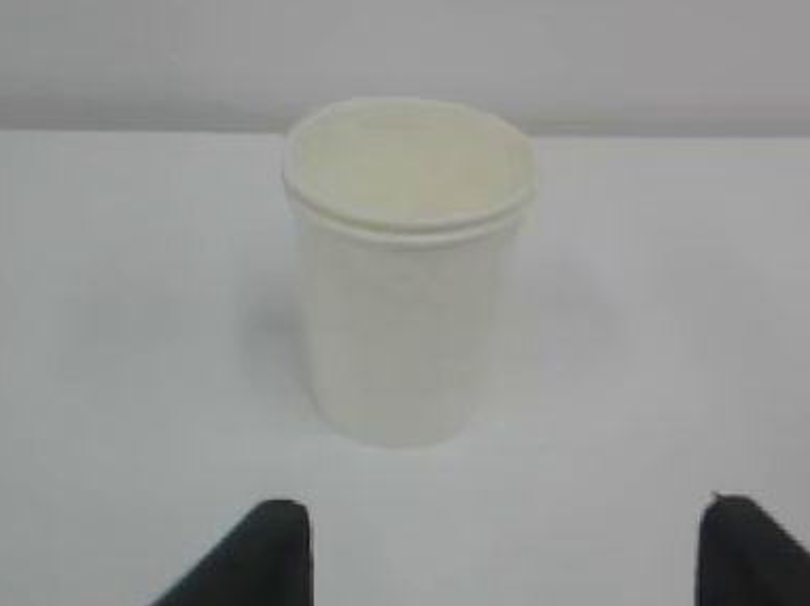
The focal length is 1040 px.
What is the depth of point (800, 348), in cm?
37.6
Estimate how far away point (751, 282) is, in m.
0.409
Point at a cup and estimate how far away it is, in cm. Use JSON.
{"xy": [410, 189], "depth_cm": 30.4}
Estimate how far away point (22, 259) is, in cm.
36.6
